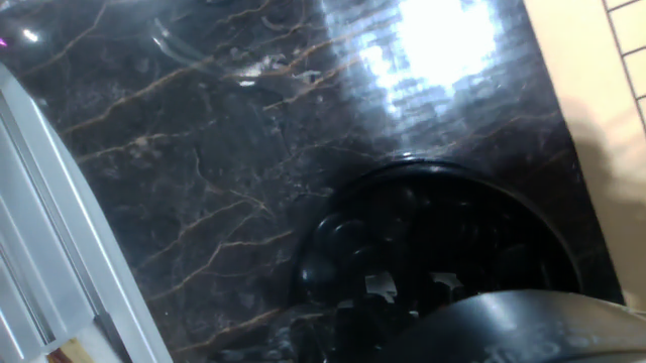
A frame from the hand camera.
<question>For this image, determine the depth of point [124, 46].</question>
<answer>25.6cm, roughly.</answer>
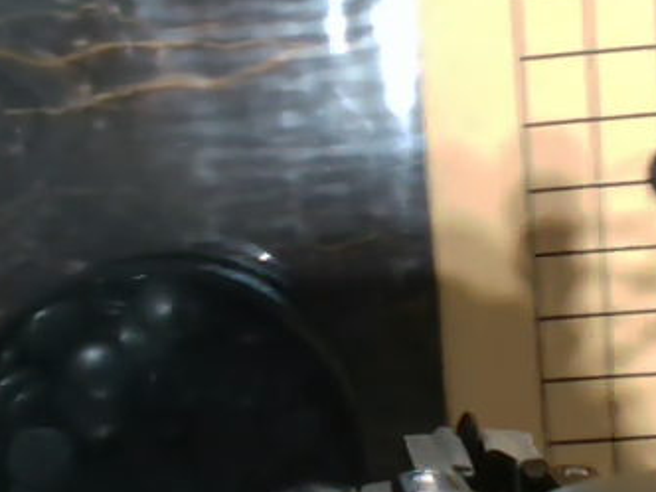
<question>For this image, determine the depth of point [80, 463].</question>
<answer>27.3cm, roughly.</answer>
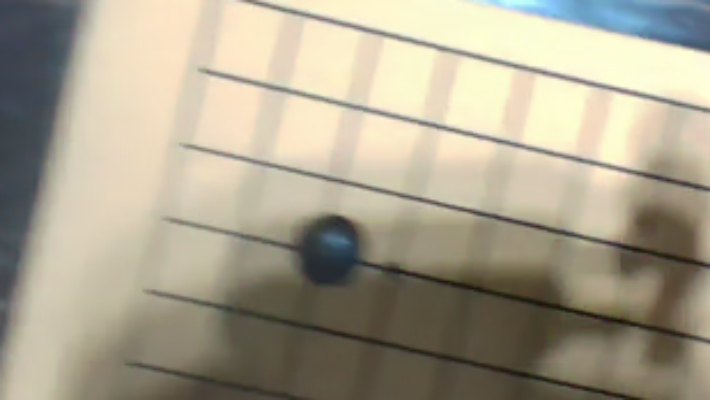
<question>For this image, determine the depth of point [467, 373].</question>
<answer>31.3cm, roughly.</answer>
